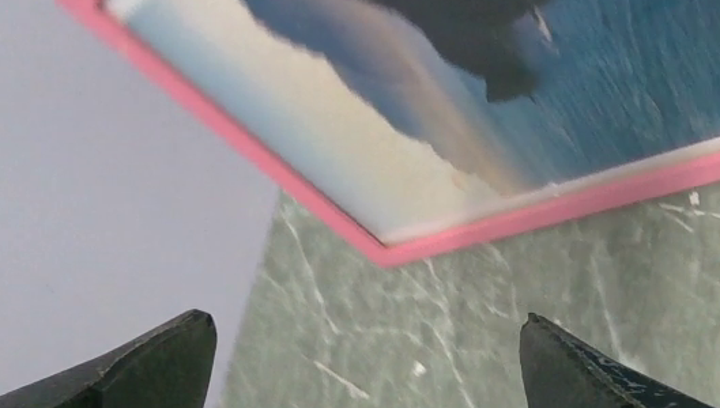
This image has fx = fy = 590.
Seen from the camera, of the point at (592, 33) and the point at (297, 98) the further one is the point at (297, 98).
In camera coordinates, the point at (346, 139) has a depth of 437 millimetres.
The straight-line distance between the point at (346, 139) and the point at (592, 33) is 183 millimetres.
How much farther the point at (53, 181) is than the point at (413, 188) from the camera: 75 millimetres.
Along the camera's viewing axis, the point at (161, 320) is 635 millimetres out.
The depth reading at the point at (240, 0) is 358 millimetres.
